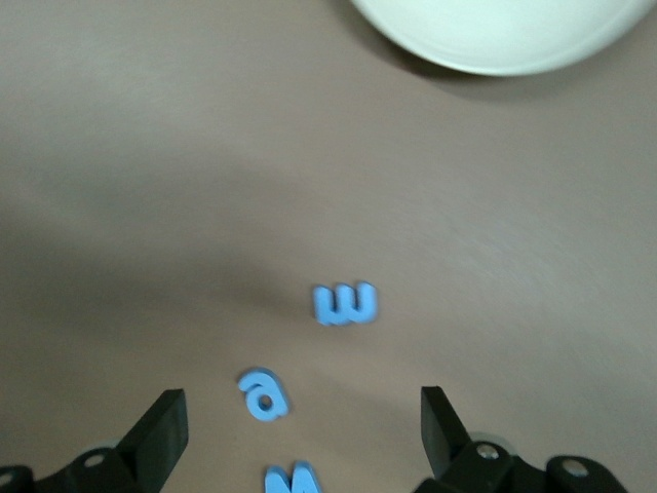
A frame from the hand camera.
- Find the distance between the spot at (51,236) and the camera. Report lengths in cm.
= 25.5
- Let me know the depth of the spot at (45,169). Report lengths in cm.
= 25.2
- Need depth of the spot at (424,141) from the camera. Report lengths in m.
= 0.248
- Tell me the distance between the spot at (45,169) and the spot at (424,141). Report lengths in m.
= 0.242
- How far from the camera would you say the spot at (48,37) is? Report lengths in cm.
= 24.4
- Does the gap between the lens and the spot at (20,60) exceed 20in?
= No
